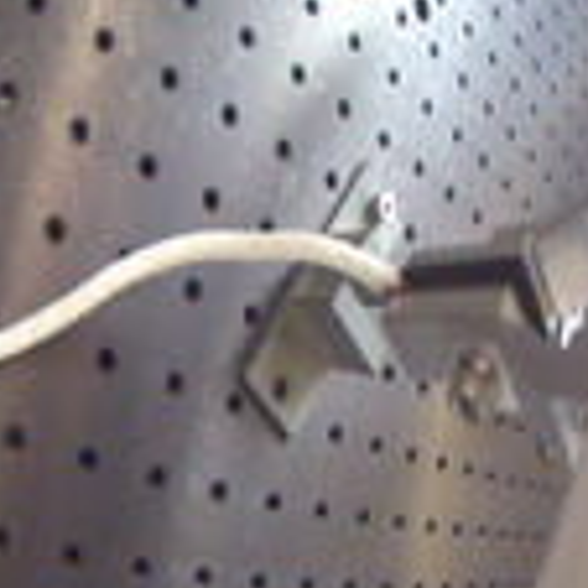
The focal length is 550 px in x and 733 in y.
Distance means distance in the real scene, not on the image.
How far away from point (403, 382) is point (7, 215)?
0.174 metres

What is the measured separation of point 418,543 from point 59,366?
7.21 inches

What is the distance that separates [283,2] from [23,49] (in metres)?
0.101

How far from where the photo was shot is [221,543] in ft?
0.624

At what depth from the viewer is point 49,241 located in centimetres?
16.4

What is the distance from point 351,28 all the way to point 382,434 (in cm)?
13.4

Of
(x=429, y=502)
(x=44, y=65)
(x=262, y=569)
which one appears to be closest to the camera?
(x=44, y=65)

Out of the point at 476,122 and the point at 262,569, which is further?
the point at 476,122

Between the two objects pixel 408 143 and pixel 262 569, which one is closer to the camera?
pixel 262 569

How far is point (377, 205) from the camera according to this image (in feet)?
0.736

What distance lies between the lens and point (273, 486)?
0.668 feet

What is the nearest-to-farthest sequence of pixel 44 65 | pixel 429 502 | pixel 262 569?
pixel 44 65, pixel 262 569, pixel 429 502

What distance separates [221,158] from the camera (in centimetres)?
18.8

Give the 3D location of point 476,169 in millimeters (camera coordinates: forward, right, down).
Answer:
(279, 97, -50)

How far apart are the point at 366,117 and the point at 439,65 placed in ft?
0.195

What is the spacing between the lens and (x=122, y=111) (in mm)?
167

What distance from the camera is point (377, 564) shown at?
9.37 inches

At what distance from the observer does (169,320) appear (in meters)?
0.178

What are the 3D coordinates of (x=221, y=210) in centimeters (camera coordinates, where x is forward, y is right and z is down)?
(18.9, -2.5, -2.2)

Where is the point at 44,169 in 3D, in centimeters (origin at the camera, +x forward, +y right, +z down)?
(15.2, -7.5, -2.9)

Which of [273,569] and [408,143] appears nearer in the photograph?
[273,569]

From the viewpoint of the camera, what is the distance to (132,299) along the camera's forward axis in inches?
6.71
